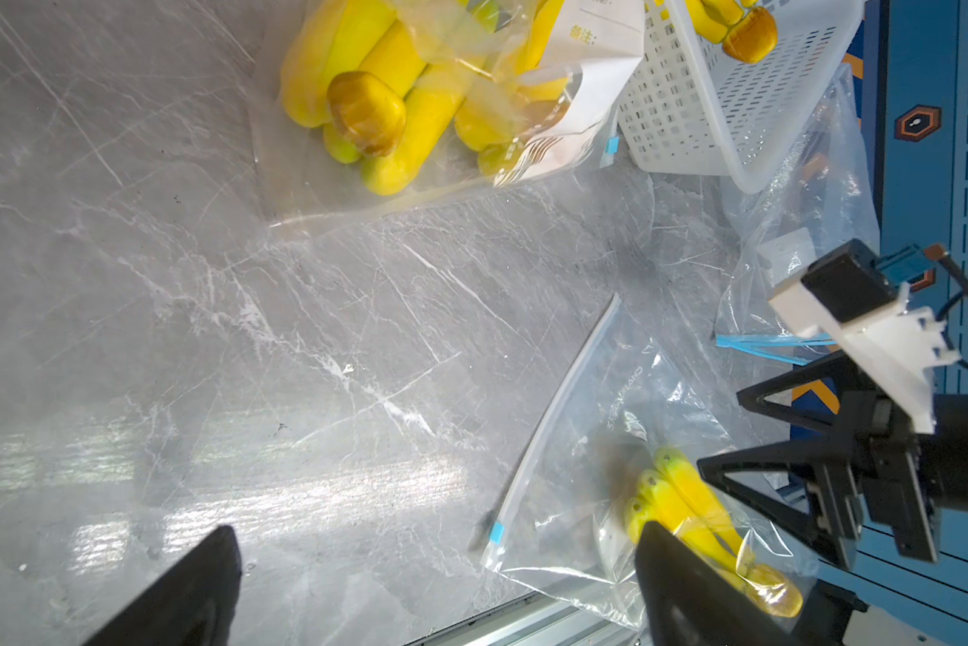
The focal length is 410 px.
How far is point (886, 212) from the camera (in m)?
0.595
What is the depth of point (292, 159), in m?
0.256
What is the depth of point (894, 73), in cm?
59.1
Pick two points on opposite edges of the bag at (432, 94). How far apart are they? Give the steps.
True size ≈ 20.9 cm
Opposite edges: (249, 94), (617, 94)
Size in the image = 617 - 249 = 368 px
